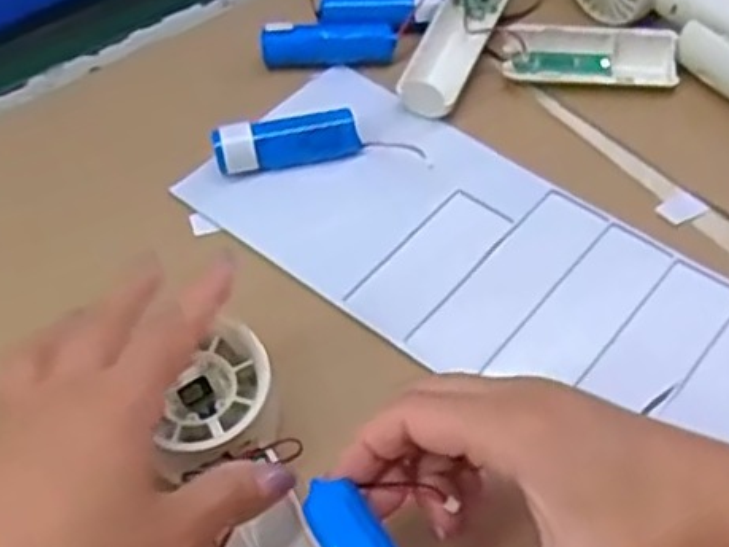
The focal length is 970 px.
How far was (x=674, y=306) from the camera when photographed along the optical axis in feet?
1.454

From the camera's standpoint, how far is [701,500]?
29.9 cm

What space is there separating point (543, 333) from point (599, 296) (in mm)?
33

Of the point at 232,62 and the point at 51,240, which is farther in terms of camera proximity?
the point at 232,62

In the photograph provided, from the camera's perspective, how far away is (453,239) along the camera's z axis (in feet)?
1.561

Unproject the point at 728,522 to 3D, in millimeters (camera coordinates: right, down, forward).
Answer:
(115, 78, 296)

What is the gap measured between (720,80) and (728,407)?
196mm

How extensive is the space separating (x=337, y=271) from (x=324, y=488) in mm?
152

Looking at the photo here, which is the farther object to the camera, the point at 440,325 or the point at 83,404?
the point at 440,325

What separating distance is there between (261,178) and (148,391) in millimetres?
201

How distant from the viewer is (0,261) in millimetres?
504

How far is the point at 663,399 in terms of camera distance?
418mm

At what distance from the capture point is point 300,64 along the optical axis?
55.1 centimetres

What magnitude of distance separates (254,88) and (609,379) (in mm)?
265

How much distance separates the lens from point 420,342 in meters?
0.441

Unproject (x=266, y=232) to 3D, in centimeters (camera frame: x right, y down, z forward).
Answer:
(-4.7, -2.0, 48.1)

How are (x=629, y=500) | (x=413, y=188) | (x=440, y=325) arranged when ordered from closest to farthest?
(x=629, y=500) → (x=440, y=325) → (x=413, y=188)

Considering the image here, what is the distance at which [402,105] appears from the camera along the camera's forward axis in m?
0.527

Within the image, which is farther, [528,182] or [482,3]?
[482,3]

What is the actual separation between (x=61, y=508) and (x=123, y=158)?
0.962 ft

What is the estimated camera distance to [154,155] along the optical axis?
544mm

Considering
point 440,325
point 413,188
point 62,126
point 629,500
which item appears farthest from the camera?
point 62,126

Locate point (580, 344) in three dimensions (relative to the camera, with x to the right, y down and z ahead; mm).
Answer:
(99, 32, 438)
